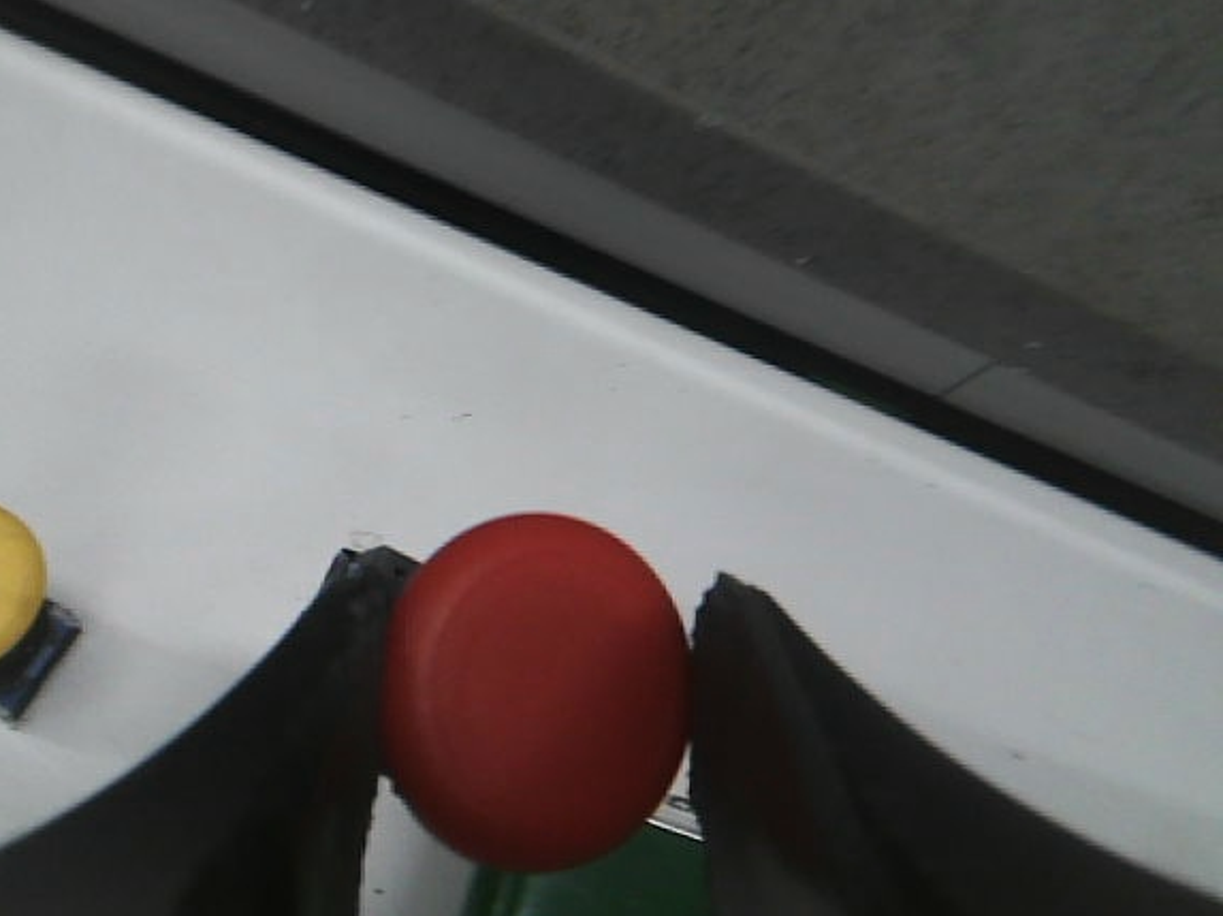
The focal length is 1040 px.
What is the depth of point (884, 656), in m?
0.358
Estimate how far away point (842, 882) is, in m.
0.076
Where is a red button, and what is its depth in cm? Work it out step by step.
Pixel: (536, 643)
Edge pixels: (536, 515), (536, 870)
Size in pixels = 870 - 515 = 355 px
Actual size ≈ 3.8 cm
Distance = focal length × actual size / size in pixels = 1040 × 3.8 / 355 = 11.1 cm
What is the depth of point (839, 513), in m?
0.374
